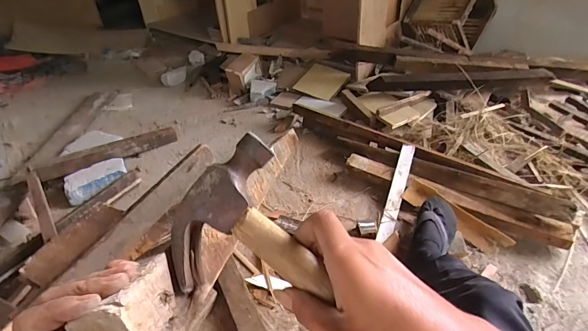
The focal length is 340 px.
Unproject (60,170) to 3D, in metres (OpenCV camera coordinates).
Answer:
(-0.849, 0.020, 1.247)

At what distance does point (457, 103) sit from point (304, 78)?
28.40 inches

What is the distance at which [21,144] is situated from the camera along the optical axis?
1.54 m

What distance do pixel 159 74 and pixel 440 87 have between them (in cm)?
150.9

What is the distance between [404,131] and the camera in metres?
1.37

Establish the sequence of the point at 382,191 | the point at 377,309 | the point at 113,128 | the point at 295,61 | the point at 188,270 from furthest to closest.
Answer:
the point at 295,61
the point at 113,128
the point at 382,191
the point at 188,270
the point at 377,309

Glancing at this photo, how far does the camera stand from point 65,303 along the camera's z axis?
0.20 metres

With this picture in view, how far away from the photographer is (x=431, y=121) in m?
1.33

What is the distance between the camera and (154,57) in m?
2.15

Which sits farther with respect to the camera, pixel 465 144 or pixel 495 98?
pixel 495 98

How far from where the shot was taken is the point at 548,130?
1.23m

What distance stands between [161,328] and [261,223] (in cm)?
9.7

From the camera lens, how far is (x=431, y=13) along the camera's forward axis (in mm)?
1770

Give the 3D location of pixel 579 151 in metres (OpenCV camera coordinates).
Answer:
(0.972, -0.048, 1.168)

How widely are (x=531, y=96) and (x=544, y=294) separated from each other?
2.872 feet

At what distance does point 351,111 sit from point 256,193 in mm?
1010

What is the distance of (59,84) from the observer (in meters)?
2.00

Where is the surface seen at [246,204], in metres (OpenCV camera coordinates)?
(-0.038, 0.031, 0.274)

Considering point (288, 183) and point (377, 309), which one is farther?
point (288, 183)

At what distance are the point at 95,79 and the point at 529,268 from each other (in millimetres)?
2243

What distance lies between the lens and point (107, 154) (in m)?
1.32

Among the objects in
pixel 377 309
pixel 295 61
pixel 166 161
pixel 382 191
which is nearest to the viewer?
pixel 377 309

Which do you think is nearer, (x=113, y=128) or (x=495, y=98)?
(x=495, y=98)
